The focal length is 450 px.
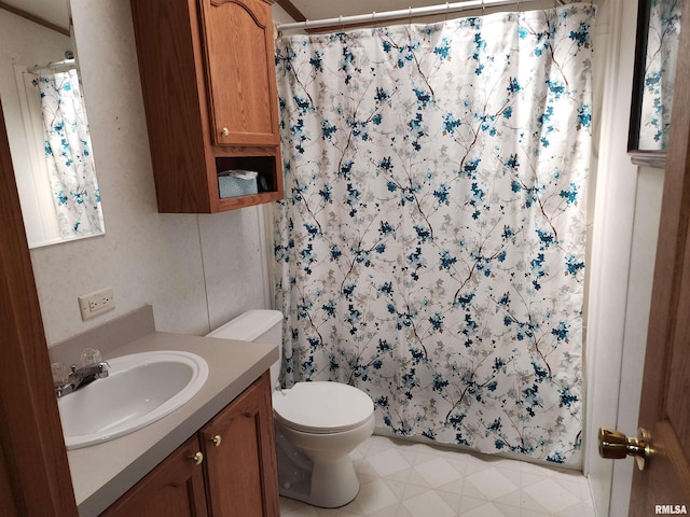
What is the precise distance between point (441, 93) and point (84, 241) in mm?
1520

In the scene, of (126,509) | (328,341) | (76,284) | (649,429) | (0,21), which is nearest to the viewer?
(649,429)

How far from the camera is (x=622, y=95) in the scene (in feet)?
4.90

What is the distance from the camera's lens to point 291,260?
237 centimetres

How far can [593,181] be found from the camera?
191 cm

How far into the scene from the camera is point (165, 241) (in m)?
1.69

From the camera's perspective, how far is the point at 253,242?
2.25 m

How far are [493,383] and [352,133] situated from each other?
1378 millimetres

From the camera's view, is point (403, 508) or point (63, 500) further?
point (403, 508)

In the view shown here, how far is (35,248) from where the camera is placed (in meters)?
1.24

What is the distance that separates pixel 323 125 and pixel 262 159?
0.38 metres

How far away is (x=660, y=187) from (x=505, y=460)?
1631mm

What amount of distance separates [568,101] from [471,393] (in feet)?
4.55

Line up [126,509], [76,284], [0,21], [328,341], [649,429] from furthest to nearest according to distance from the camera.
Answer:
[328,341] > [76,284] > [0,21] > [126,509] > [649,429]

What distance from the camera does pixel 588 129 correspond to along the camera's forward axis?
1835mm

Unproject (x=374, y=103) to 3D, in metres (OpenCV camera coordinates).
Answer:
(0.14, -0.71, 2.08)

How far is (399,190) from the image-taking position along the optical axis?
6.95ft

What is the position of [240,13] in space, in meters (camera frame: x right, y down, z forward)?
(-0.38, -0.90, 1.65)

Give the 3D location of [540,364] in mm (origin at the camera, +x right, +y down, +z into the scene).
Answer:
(894, 485, 2066)

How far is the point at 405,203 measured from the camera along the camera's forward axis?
2119mm

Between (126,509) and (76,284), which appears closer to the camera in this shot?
(126,509)

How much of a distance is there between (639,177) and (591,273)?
816 millimetres
